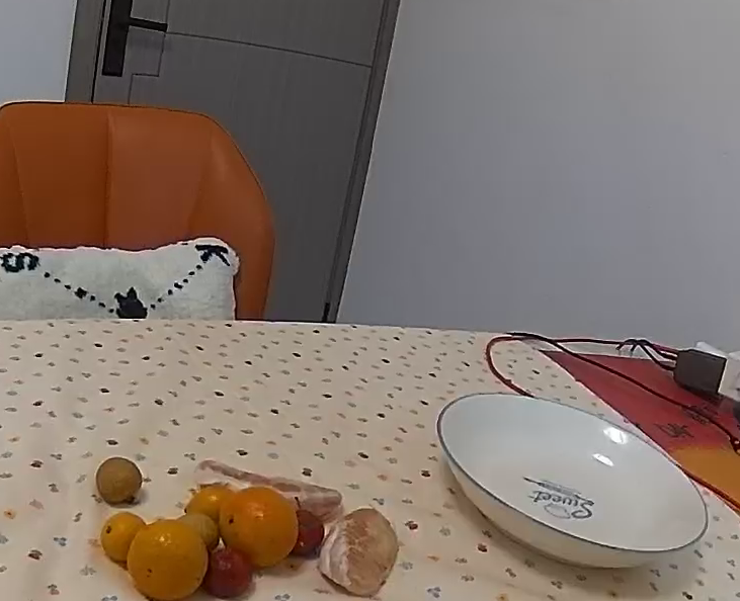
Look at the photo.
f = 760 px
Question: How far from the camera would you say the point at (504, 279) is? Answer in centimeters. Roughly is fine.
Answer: 169 centimeters

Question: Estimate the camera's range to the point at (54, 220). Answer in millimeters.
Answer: 1003 millimeters

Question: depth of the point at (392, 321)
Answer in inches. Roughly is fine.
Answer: 83 inches

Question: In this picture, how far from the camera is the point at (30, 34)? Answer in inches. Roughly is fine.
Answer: 68 inches

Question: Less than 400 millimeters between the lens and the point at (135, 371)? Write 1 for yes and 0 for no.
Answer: 0

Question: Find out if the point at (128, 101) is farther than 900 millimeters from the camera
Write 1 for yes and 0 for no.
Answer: 1

